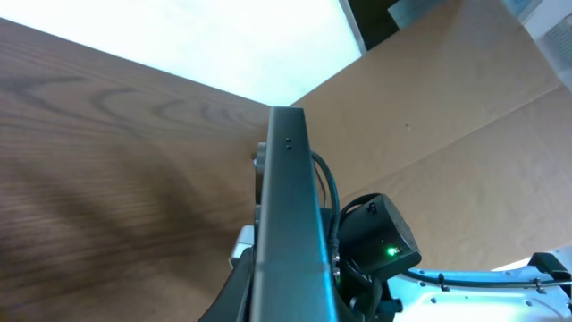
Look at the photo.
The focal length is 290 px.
the surface at (374, 33) camera distance ... 39.0 in
depth separation the surface at (44, 271) to the surface at (487, 282) ... 1.7 in
camera range to the surface at (189, 124) ... 22.7 in
est. distance the surface at (416, 164) to the surface at (282, 91) ... 20.2 in
